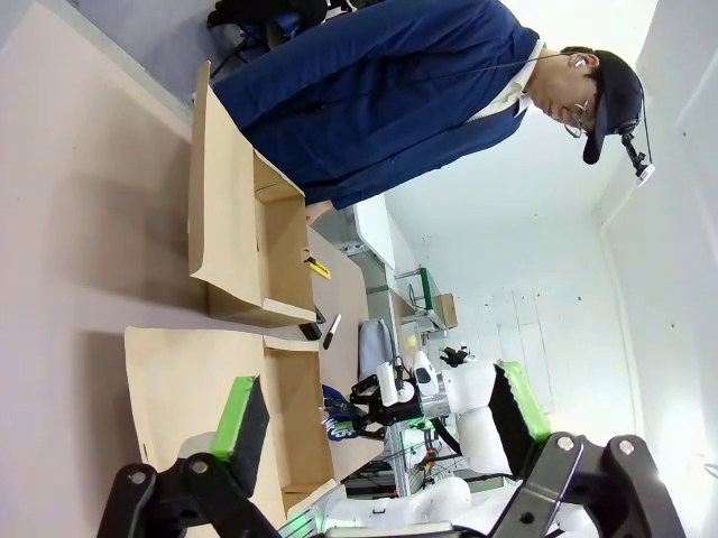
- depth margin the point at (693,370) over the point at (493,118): 1.46 meters.
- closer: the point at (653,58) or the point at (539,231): The point at (653,58).
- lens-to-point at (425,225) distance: 3.85 meters.
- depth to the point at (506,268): 3.72 meters.
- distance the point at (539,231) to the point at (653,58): 2.04 meters.
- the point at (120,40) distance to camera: 1.24 meters.
